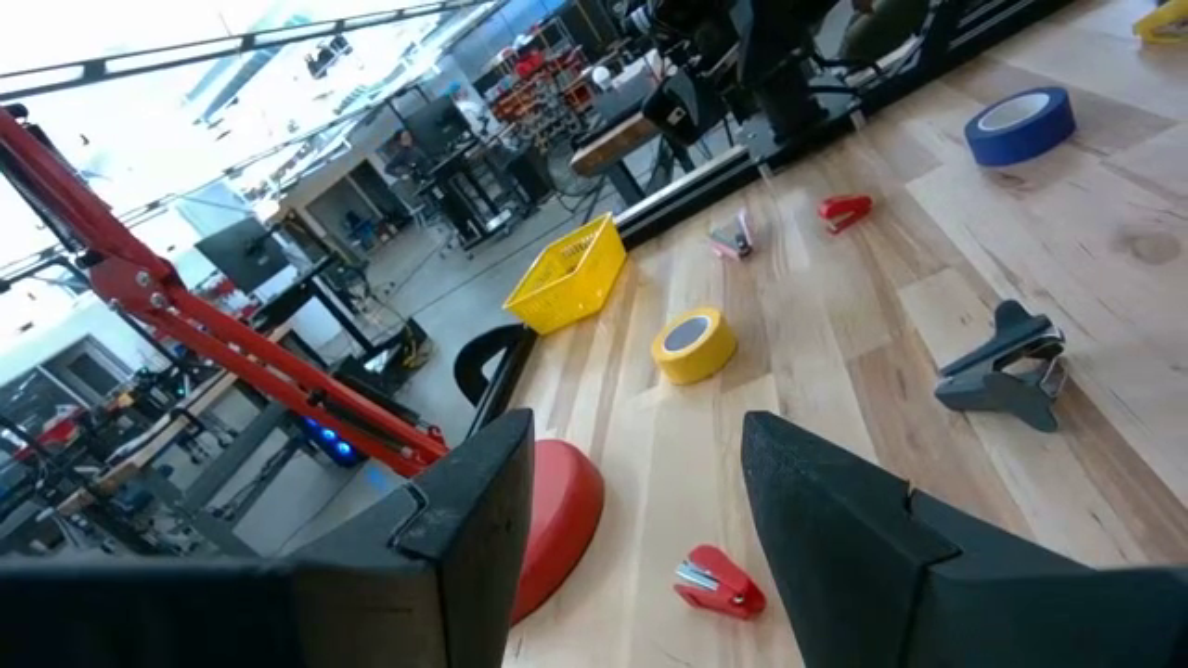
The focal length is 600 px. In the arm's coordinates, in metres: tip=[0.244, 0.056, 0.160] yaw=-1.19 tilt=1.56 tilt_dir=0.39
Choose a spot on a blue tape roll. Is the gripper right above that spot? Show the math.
Blue tape roll: pixel (1025, 123)
Where the gripper would land: below the image
Offset right in the image: about 0.259 m
Offset up in the image: about 0.334 m
Image right, in the arm's axes = (cos(yaw), sin(yaw)) = (cos(-1.19), sin(-1.19)) = (0.372, -0.928)
Image up, in the arm's axes = (-sin(yaw), cos(yaw)) = (0.928, 0.372)
Move = offset right * image right + offset up * image up = 0.259 * (0.372, -0.928) + 0.334 * (0.928, 0.372) = (0.406, -0.116) m
Goal = tip + move = (0.244, 0.056) + (0.406, -0.116) = (0.650, -0.060) m
Distance to move = sqrt(0.406^2 + (-0.116)^2) = 0.422 m
Lined up (within 0.02 m)? 0.422 >= 0.02, so no
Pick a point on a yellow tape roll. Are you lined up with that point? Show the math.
Yellow tape roll: pixel (695, 344)
Where the gripper would land: below the image
Offset right in the image: about -0.008 m
Offset up in the image: about 0.312 m
Image right, in the arm's axes = (cos(yaw), sin(yaw)) = (cos(-1.19), sin(-1.19)) = (0.372, -0.928)
Image up, in the arm's axes = (-sin(yaw), cos(yaw)) = (0.928, 0.372)
Move = offset right * image right + offset up * image up = -0.008 * (0.372, -0.928) + 0.312 * (0.928, 0.372) = (0.287, 0.123) m
Goal = tip + move = (0.244, 0.056) + (0.287, 0.123) = (0.531, 0.179) m
Distance to move = sqrt(0.287^2 + 0.123^2) = 0.312 m
Lined up (within 0.02 m)? 0.312 >= 0.02, so no
